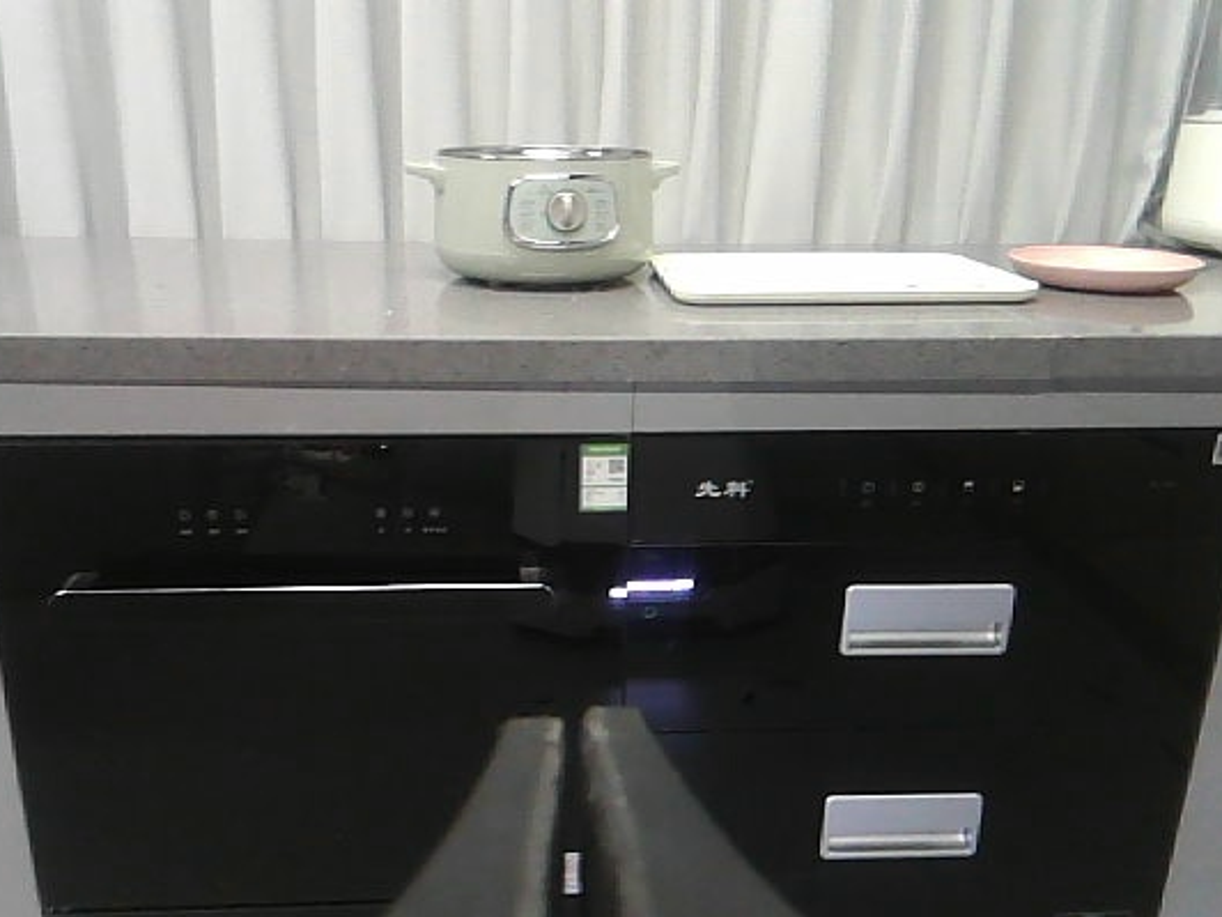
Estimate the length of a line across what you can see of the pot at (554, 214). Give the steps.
Real size ≈ 23.3 cm
Opposite edges: (435, 214), (651, 214)
Apparent size = 651 − 435 = 216 px
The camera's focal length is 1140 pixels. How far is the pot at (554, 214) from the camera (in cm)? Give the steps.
Distance = focal length × real size / apparent size = 1140 × 23.3 / 216 = 123.0 cm
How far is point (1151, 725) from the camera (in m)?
1.170
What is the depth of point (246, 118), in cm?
153.0
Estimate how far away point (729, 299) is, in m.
1.138
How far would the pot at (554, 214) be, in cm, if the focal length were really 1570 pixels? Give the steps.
Distance = focal length × real size / apparent size = 1570 × 23.3 / 216 = 169.4 cm
